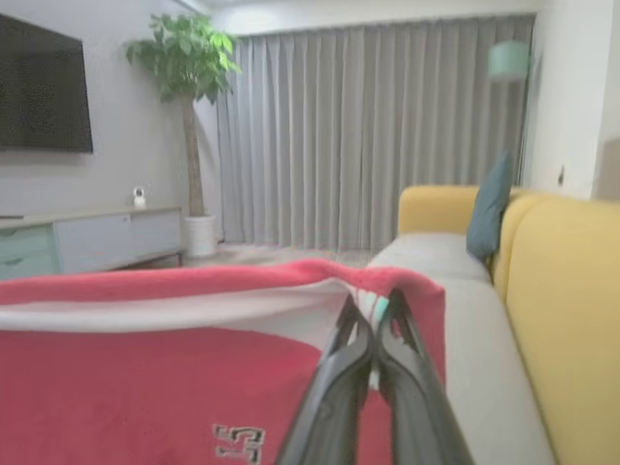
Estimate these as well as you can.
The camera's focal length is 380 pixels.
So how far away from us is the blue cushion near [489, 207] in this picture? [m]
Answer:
1.547 metres
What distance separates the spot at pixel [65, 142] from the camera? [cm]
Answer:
266.0 centimetres
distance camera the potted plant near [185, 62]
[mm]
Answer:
3312 millimetres
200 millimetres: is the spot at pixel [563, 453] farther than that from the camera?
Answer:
yes
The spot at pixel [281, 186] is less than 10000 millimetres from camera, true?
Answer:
yes
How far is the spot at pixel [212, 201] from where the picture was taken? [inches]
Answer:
162.0 inches
